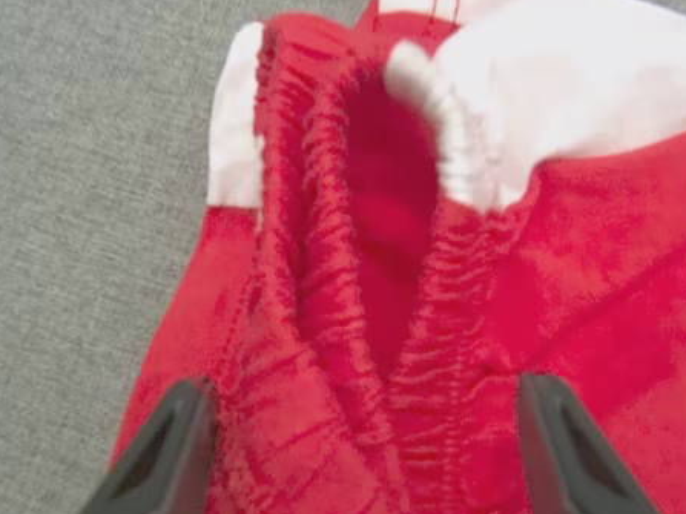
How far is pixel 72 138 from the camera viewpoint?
0.576 ft

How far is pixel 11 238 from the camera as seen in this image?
0.168 meters

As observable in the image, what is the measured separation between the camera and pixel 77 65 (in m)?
0.183

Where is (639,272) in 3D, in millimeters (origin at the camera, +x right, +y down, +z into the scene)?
(51, 3, 130)

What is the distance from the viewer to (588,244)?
0.432 ft

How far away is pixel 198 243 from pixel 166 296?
0.045 feet

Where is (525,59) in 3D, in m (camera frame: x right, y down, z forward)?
(0.033, -0.035, 0.140)

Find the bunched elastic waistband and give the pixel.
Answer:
(353, 249)

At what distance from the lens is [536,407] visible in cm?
9.6

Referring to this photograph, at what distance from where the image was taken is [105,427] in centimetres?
15.2

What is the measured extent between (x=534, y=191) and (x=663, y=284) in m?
0.027

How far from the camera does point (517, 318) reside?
0.129 metres

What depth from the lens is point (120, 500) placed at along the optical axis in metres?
0.082
